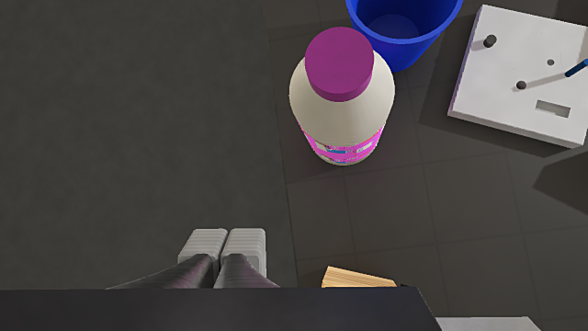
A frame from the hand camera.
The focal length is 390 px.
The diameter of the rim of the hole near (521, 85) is 0.3 inches.
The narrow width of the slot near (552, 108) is 0.3 inches.
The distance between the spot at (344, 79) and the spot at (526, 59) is 7.4 inches.
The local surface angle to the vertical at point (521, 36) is 90°.
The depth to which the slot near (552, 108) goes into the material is 0.2 inches.
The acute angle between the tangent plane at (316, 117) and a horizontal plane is 61°.
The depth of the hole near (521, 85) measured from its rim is 0.4 inches.
